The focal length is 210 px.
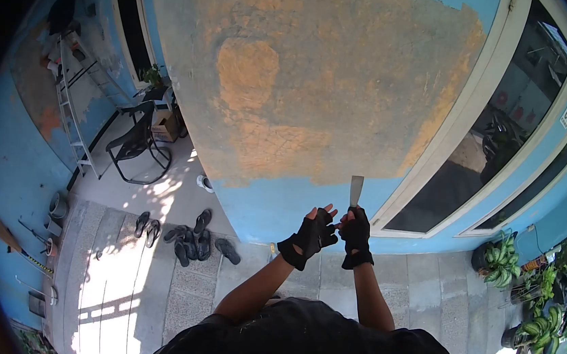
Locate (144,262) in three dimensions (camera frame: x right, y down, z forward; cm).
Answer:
(-124.6, 73.9, 144.3)

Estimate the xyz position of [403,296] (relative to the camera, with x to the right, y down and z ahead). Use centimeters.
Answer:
(99.1, 100.7, 133.6)

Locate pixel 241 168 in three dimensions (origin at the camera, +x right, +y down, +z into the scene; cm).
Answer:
(-16.5, -3.5, 81.8)

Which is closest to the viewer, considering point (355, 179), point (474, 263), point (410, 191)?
point (355, 179)

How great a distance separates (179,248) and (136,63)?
7.970ft

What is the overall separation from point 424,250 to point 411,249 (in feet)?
0.432

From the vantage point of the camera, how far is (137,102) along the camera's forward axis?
198.6 cm

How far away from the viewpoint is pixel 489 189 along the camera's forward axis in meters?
0.666

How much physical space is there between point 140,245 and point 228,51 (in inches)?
73.29

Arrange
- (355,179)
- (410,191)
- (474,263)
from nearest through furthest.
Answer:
(355,179), (410,191), (474,263)

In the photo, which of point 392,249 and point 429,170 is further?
point 392,249

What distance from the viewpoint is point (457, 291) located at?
1.285m

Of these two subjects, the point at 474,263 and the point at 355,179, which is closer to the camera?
the point at 355,179

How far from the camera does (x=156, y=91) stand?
1974mm

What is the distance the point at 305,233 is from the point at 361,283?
0.674 feet

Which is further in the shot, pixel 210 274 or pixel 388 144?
pixel 210 274

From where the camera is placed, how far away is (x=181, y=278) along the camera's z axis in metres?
1.429

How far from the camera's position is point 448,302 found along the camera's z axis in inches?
49.08

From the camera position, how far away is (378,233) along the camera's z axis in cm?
117.3

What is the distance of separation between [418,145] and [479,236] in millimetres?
1584

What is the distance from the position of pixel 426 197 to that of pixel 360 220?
1807 millimetres

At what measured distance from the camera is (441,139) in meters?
0.542

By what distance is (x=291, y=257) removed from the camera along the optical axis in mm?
496
